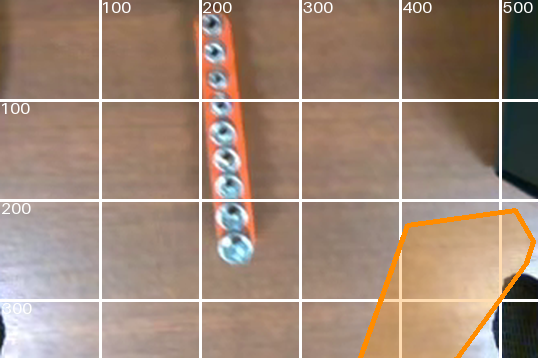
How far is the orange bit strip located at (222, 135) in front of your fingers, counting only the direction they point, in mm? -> 151 millimetres
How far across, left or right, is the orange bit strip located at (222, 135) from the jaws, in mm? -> 14 millimetres left
